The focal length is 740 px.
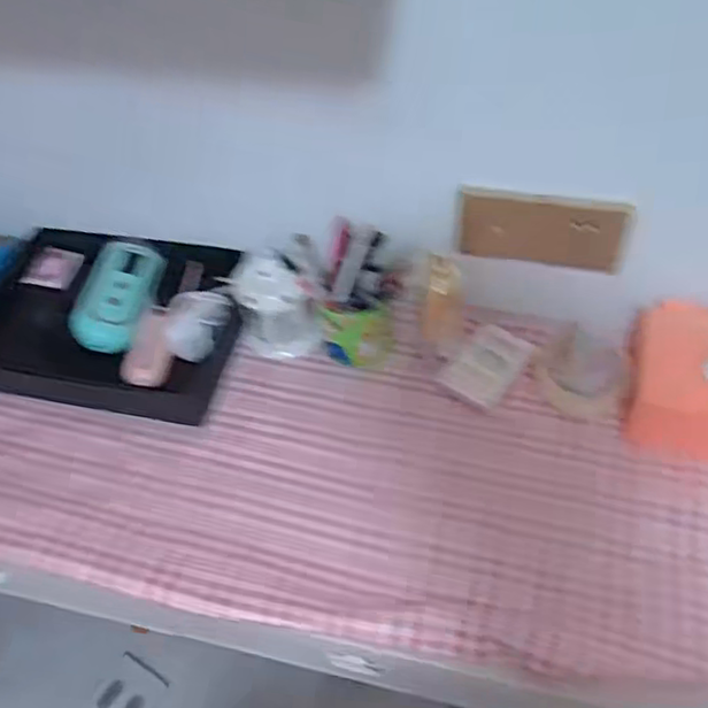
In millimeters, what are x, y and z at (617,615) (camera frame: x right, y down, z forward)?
(230, 228, 647)

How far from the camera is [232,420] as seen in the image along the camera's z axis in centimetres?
82.7

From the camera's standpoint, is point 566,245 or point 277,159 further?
point 277,159

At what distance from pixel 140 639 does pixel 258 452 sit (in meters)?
0.769

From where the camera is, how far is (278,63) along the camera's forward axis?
2.852 ft

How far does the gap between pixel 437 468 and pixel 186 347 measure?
0.303 meters

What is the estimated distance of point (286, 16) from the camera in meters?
0.835

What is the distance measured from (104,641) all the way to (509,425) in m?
0.978

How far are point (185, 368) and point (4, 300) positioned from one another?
0.256m

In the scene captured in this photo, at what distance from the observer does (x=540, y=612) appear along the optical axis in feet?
2.169

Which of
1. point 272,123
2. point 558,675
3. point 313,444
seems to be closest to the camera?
point 558,675

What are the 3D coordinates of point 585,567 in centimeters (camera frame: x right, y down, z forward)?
(21.2, 19.5, 68.0)

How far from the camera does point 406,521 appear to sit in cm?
73.7

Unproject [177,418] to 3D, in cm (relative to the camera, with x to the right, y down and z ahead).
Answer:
(-19.7, 7.3, 83.0)

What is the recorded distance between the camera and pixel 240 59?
88.3 centimetres

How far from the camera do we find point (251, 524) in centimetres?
75.2

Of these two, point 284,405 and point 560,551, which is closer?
point 560,551

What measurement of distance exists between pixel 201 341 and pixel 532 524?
400mm

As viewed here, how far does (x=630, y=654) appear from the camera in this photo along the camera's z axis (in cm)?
62.6

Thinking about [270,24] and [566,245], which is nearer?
[566,245]

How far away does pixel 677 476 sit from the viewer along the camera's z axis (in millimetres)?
745

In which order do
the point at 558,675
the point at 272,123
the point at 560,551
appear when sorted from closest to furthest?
the point at 558,675, the point at 560,551, the point at 272,123

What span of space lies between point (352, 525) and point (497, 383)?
8.85 inches
